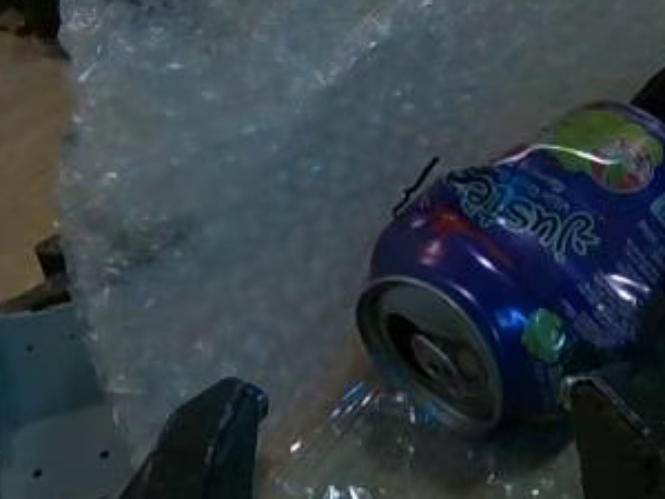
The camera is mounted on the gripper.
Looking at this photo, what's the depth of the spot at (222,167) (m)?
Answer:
~0.239 m
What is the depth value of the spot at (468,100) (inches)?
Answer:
~11.3 in
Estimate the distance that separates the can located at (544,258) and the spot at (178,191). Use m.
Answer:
~0.096 m
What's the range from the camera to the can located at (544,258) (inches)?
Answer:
~9.2 in
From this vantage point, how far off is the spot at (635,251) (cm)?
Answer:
~24.7 cm
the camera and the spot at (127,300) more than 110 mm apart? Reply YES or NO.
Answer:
YES
